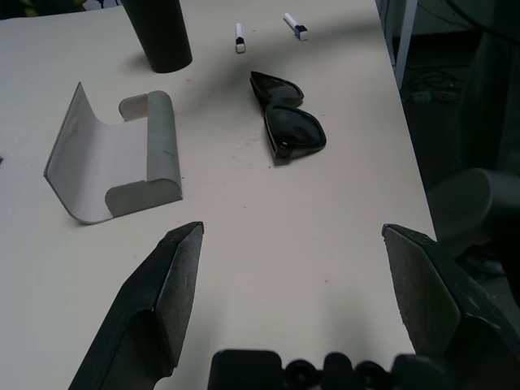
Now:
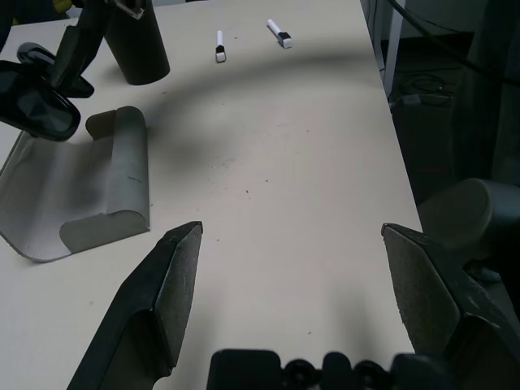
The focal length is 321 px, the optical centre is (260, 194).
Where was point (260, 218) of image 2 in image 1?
[281, 190]
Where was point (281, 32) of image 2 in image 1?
[298, 25]
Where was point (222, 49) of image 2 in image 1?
[241, 41]
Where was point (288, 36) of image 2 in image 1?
[305, 29]
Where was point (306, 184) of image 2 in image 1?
[322, 162]
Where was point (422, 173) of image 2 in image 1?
[429, 169]
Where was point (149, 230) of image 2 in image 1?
[181, 198]
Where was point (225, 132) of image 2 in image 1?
[247, 116]
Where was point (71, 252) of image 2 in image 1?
[113, 216]
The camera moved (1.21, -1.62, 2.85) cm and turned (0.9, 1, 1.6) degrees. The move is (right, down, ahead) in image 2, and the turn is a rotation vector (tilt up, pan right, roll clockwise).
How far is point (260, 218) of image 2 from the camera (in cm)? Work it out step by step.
Match in image 1: (281, 190)
Lens distortion: small
Corrected for the turn = (281, 190) rotated by (-0.9, -1, -1.6) degrees = (275, 195)
Disparity in y = 195 - 218 = -23 px
Pixels from centre = 195 - 194 = 1 px
Depth = (focal length * move down - pixels from centre * move ahead) / disparity = (321 * (-1.62) - 1 * 2.85) / (-23) = (-520.02 - 2.85) / (-23) = -522.87 / (-23) = 22.7 cm
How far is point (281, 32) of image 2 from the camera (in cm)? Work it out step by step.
Match in image 1: (298, 25)
Lens distortion: small
Corrected for the turn = (298, 25) rotated by (-0.9, -1, -1.6) degrees = (287, 31)
Disparity in x = 287 - 281 = 6 px, too small to triangulate
Depth ~ 45.1 cm
